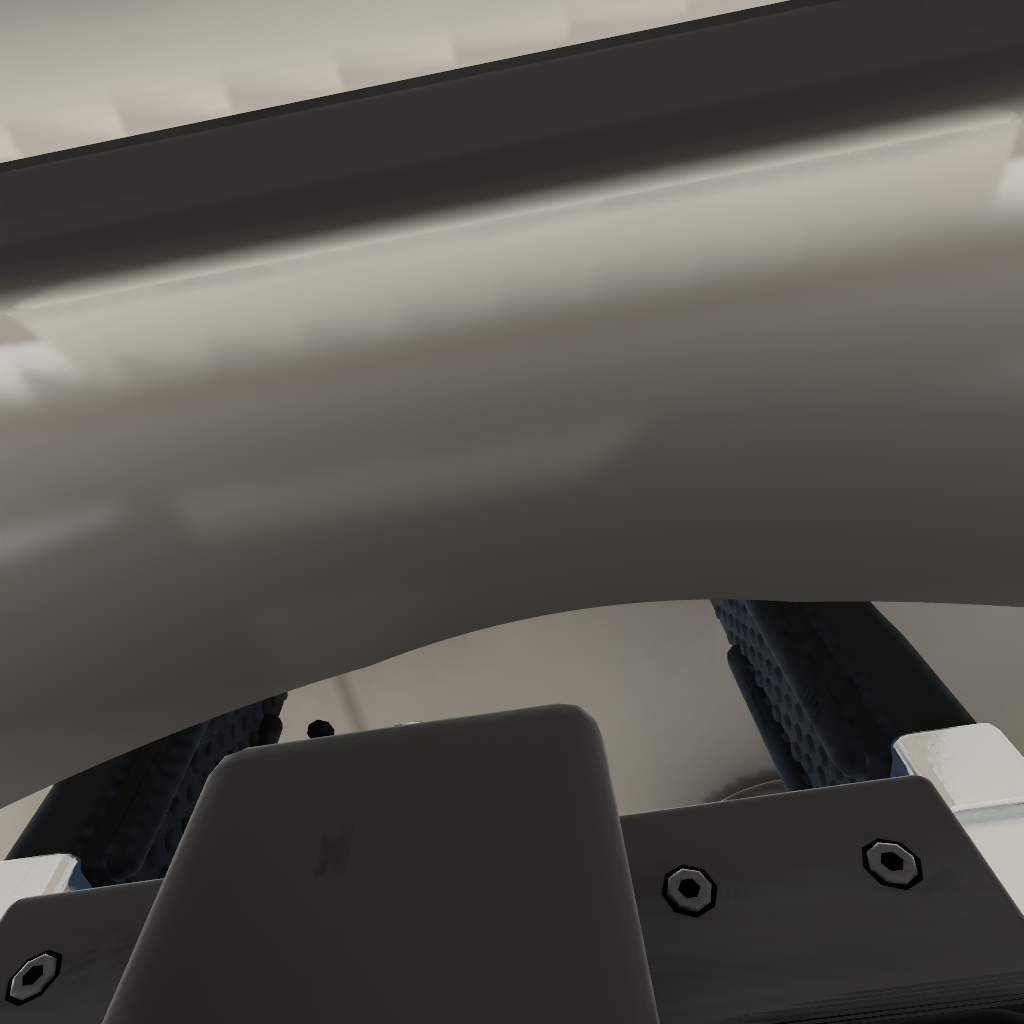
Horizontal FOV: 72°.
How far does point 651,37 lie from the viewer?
11.2 cm

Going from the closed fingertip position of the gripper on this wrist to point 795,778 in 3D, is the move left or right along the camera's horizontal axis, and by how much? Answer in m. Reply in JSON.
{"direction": "right", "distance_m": 0.049}

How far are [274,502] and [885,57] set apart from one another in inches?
5.13

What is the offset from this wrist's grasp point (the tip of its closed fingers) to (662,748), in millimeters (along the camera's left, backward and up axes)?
(-46, -33, -51)

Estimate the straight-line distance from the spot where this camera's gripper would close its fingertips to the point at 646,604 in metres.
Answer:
0.039

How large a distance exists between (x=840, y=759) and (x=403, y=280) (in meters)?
0.076

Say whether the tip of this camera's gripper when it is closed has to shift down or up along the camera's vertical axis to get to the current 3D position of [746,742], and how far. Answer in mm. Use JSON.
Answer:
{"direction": "down", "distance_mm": 50}

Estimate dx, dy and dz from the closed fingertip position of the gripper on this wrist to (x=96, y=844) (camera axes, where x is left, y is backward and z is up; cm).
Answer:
(4.9, 6.7, -3.0)

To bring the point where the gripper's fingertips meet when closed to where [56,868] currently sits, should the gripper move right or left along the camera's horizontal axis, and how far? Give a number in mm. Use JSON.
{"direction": "left", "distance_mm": 51}

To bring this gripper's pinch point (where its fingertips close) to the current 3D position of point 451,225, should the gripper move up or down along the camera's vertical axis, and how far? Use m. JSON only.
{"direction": "up", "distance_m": 0.057}

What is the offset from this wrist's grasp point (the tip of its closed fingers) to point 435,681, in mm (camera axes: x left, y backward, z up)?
(14, -20, -30)

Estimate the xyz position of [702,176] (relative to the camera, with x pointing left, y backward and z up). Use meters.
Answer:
(-0.029, -0.105, 0.051)

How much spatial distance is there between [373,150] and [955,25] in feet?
0.313

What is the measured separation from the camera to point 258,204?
11.9cm

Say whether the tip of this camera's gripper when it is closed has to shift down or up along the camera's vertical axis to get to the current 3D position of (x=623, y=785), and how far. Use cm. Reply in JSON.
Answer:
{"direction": "down", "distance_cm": 6.4}

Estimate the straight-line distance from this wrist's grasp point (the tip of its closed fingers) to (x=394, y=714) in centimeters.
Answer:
5.4

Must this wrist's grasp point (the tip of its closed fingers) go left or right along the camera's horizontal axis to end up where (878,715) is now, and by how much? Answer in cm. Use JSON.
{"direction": "right", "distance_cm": 5.0}

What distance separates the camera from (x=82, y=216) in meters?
0.121

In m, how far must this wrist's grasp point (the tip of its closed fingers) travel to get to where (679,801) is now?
0.098

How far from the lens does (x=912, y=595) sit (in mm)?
18
